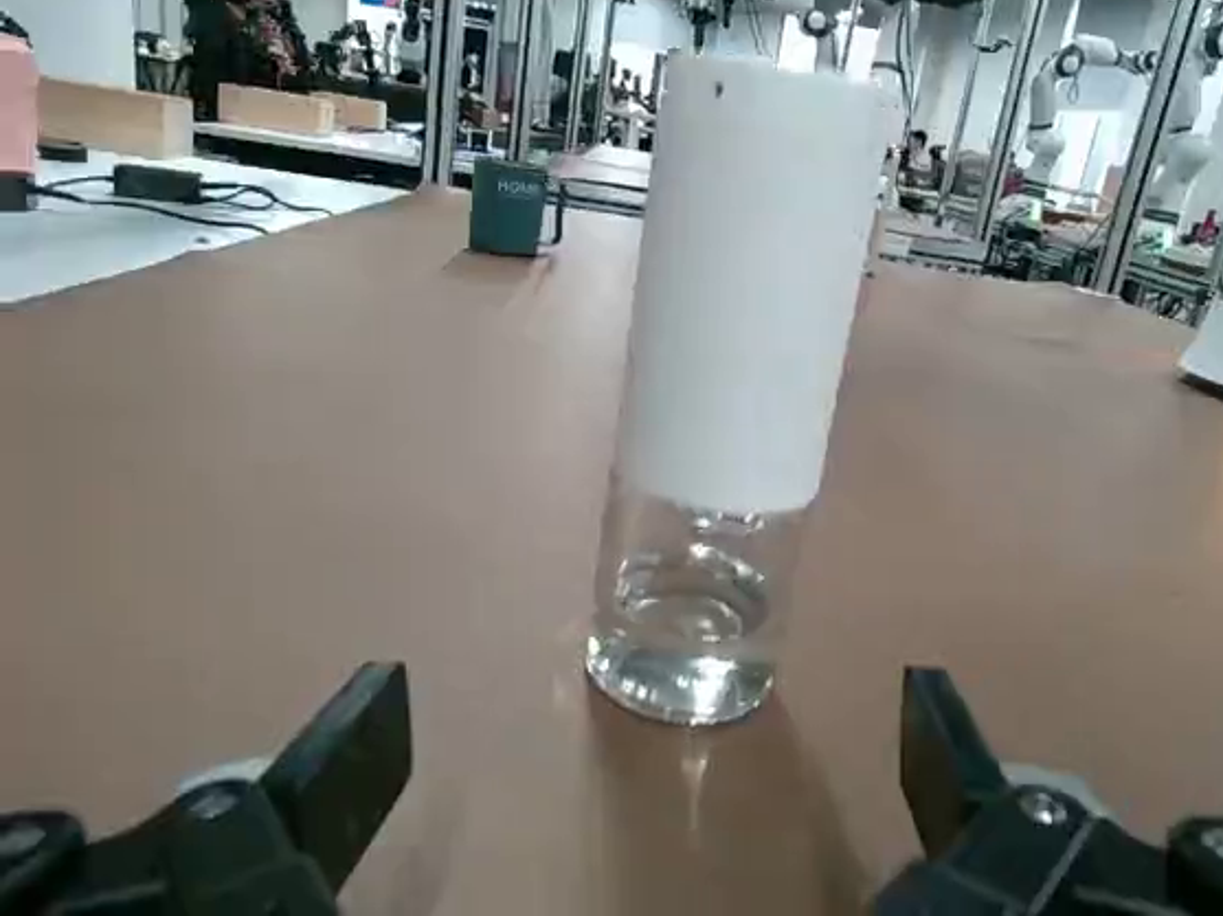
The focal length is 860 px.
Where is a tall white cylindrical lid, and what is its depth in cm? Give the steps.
Location: (769, 157)
Endpoints: (705, 508), (782, 73)
Span in the image = sqrt((782 - 705)^2 + (508 - 73)^2) = 442 px
Real span: about 10.6 cm
Distance = focal length * real span / span in the image = 860 * 10.6 / 442 = 20.6 cm
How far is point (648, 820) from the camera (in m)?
0.210
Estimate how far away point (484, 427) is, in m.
0.442
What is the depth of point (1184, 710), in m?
0.293
